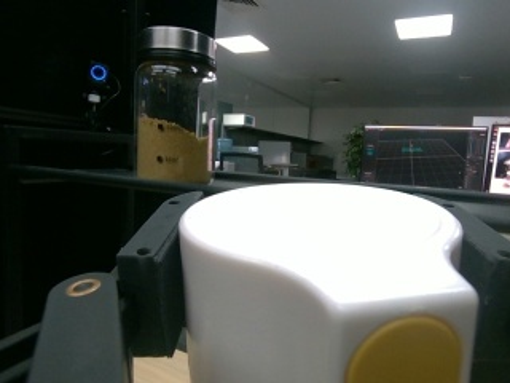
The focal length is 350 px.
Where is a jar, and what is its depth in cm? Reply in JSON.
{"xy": [174, 90], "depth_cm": 21.8}
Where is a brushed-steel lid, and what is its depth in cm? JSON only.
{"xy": [158, 37], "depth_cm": 21.5}
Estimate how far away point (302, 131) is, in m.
5.22
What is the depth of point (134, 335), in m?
0.08
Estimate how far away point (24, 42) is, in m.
1.10
